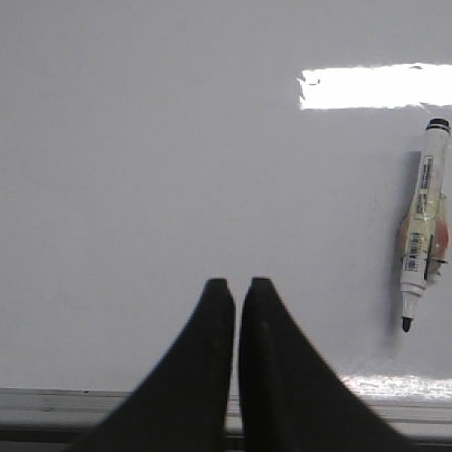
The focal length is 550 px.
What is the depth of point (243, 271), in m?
0.344
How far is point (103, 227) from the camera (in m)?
0.353
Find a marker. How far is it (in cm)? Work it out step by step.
Pixel: (422, 259)
Opposite edges: (419, 298), (439, 119)
Size in pixels = √((439 − 419)² + (298 − 119)²) = 180 px
Actual size ≈ 11.5 cm
Distance = focal length × actual size / size in pixels = 550 × 11.5 / 180 = 35.1 cm
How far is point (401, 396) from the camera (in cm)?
31.8
